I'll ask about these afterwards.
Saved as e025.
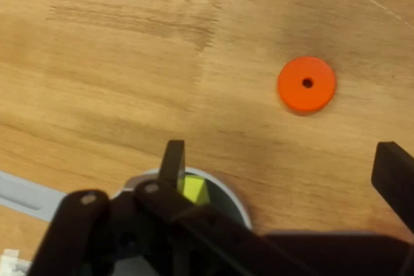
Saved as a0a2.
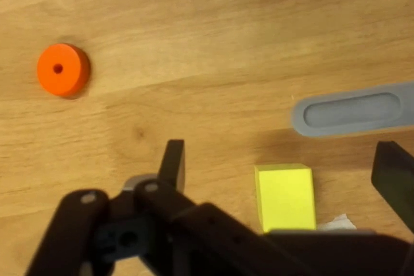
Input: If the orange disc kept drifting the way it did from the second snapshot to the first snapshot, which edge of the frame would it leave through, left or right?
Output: right
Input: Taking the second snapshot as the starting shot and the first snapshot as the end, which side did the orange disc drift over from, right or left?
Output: left
